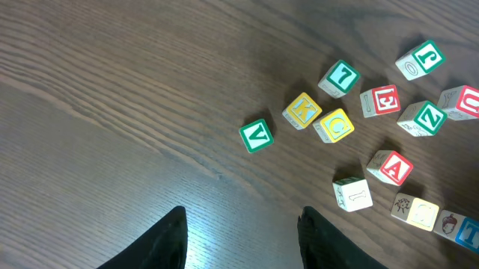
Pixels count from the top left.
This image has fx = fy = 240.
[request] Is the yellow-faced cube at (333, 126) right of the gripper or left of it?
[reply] Right.
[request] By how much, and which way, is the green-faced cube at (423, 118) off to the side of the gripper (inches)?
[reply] 8.1 in to the right.
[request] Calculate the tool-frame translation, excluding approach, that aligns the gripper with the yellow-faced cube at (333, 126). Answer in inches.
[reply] 4.0 in to the right, 1.5 in down.
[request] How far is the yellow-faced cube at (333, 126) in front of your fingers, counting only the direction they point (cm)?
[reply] 17.6 cm.
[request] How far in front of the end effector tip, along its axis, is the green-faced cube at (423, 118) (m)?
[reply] 0.182 m.
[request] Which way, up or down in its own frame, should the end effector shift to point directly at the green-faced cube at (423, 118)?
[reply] Down.
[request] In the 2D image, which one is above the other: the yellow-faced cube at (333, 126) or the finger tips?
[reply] The yellow-faced cube at (333, 126).
